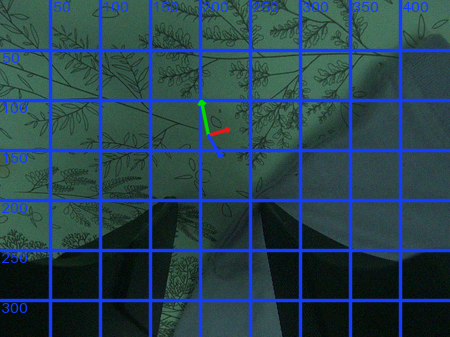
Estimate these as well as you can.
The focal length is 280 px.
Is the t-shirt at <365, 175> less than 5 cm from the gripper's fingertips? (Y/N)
N
